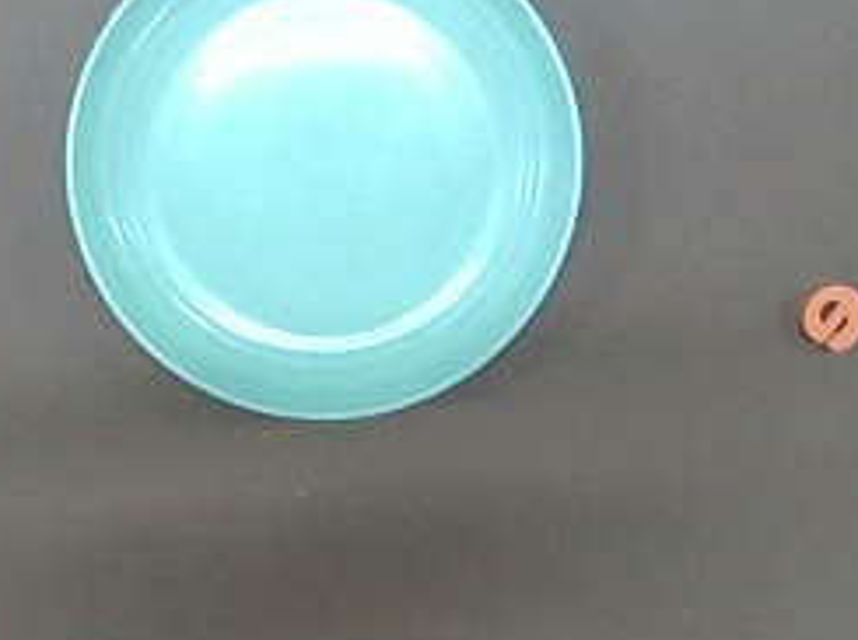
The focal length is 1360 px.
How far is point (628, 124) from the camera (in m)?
0.54
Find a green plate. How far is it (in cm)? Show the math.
Position in the image: (320, 162)
Edges: (68, 162), (583, 162)
Size in the image = 583 − 68 = 515 px
True size ≈ 19.6 cm
Distance from the camera = focal length × true size ÷ size in the image = 1360 × 19.6 ÷ 515 = 51.8 cm
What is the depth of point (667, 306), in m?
0.55
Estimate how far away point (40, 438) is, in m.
0.56
